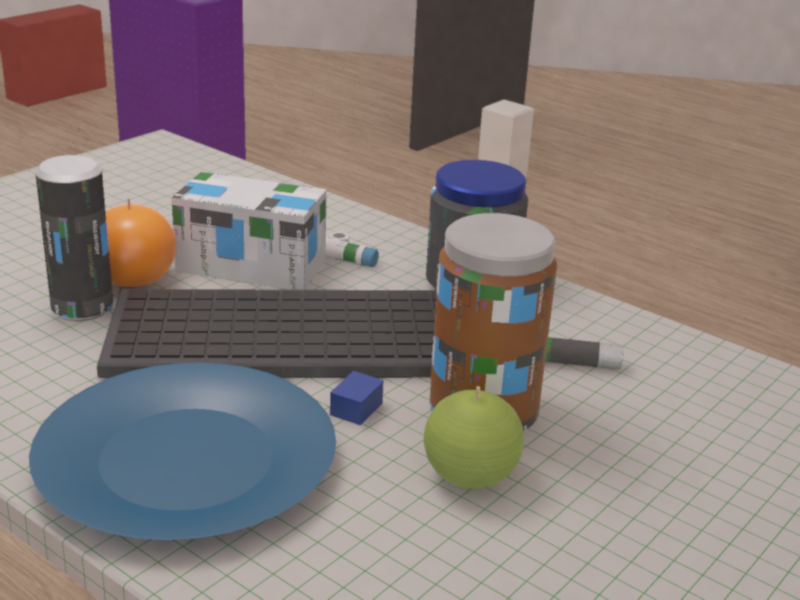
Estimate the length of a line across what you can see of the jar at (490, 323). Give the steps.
Real size: about 12.9 cm
Edges: (482, 390), (504, 214)
Size in the image = sqrt((504 - 482)^2 + (390 - 214)^2) = 177 px
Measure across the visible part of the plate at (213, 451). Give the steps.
Real size: about 20.8 cm
Edges: (30, 451), (334, 451)
Size in the image = 334 - 30 = 304 px
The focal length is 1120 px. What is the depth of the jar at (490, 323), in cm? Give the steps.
Depth = focal length * real size / size in the image = 1120 * 12.9 / 177 = 81.6 cm
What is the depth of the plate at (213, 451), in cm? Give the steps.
Depth = focal length * real size / size in the image = 1120 * 20.8 / 304 = 76.6 cm
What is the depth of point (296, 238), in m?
1.002
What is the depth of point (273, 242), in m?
1.010
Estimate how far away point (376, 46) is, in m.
4.464
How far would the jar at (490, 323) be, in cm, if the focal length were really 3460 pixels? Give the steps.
Depth = focal length * real size / size in the image = 3460 * 12.9 / 177 = 252.2 cm
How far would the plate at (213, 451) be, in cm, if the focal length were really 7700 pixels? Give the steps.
Depth = focal length * real size / size in the image = 7700 * 20.8 / 304 = 526.8 cm
